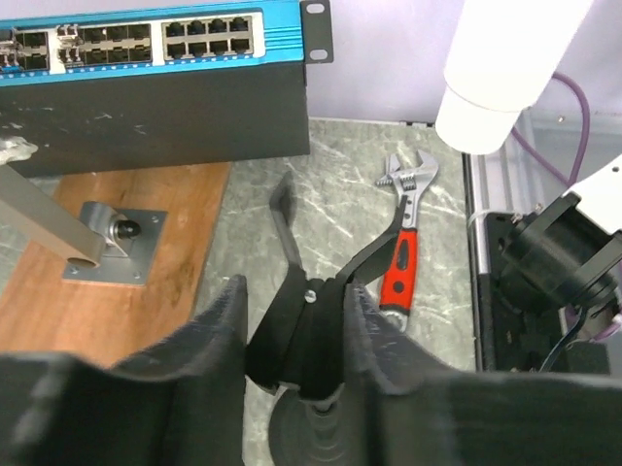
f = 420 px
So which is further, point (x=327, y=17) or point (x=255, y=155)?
point (x=255, y=155)
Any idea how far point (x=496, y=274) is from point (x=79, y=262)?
448 mm
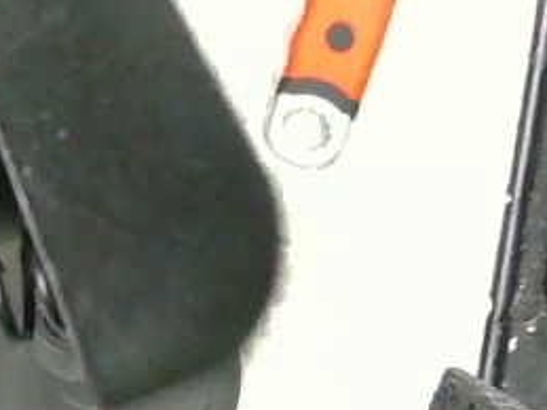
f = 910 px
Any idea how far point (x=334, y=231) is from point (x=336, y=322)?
37 mm
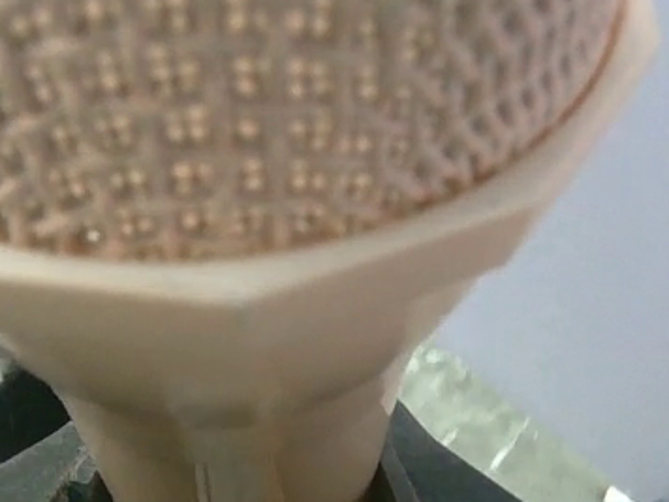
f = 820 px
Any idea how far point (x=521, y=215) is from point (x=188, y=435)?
36 mm
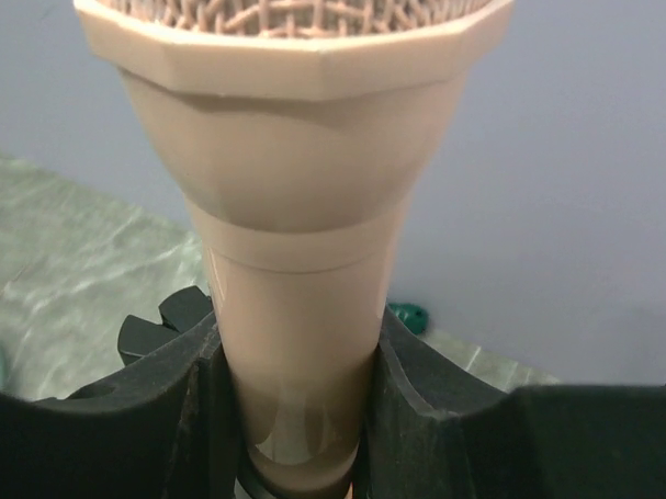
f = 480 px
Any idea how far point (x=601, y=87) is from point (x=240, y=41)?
327 mm
